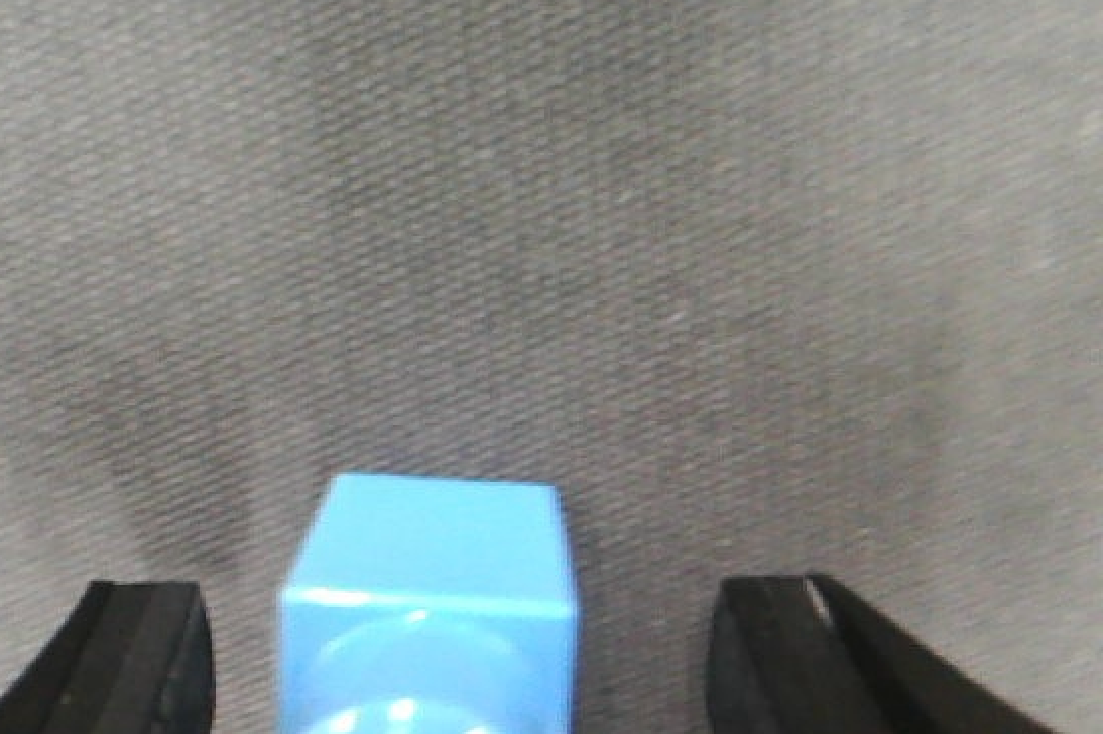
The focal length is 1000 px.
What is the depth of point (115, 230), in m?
0.131
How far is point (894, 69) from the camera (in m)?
0.124
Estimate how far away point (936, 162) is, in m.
0.126
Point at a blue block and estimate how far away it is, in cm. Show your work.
Pixel: (428, 609)
Endpoints: (281, 680), (568, 701)
Apparent span = sqrt((568 - 281)^2 + (701 - 680)^2) = 288 px
Actual span ≈ 3.0 cm
Depth = focal length * actual span / apparent span = 1000 * 3.0 / 288 = 10.4 cm
